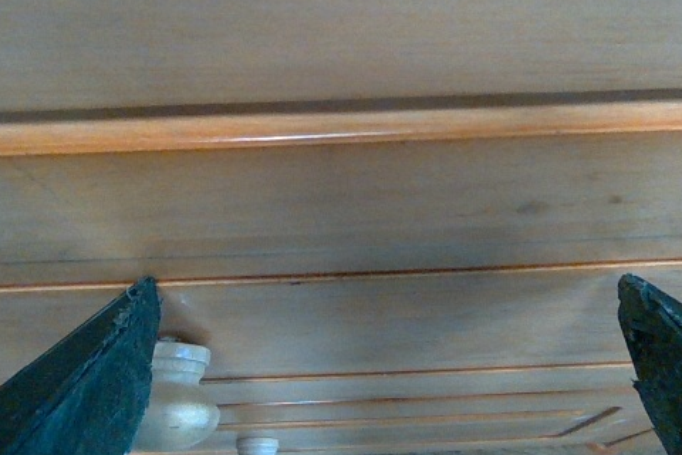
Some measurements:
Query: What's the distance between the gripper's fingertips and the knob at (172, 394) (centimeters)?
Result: 4.8 cm
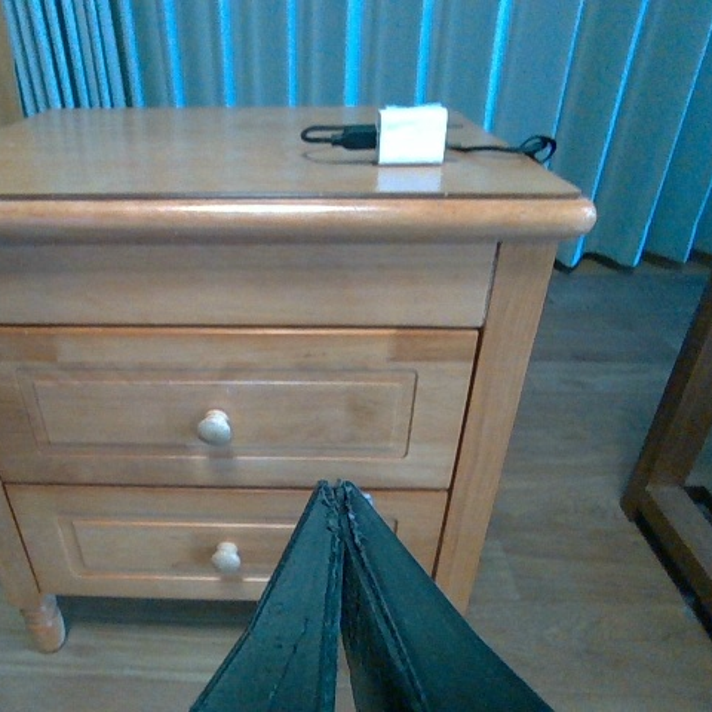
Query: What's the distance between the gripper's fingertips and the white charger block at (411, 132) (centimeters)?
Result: 37.5 cm
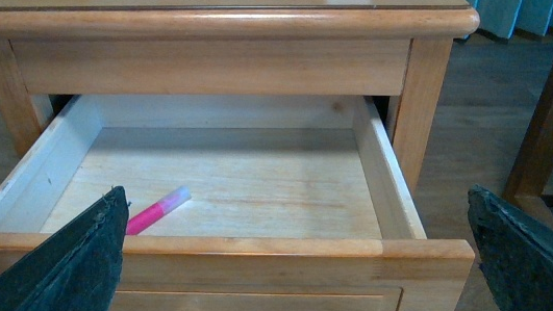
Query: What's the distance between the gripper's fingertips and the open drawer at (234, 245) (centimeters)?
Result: 16.9 cm
